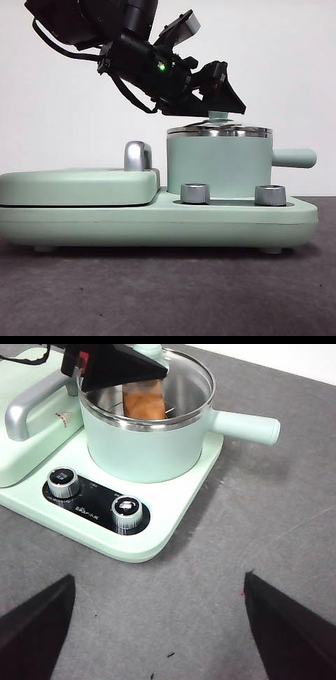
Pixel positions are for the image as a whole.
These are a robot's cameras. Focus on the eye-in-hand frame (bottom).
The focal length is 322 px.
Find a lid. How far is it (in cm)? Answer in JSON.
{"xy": [190, 378], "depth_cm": 40.6}
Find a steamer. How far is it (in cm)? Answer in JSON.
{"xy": [145, 443], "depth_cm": 34.6}
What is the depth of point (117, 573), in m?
0.377
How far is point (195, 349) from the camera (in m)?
0.740
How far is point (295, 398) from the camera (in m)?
0.628
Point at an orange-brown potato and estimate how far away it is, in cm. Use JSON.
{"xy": [144, 401], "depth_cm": 36.6}
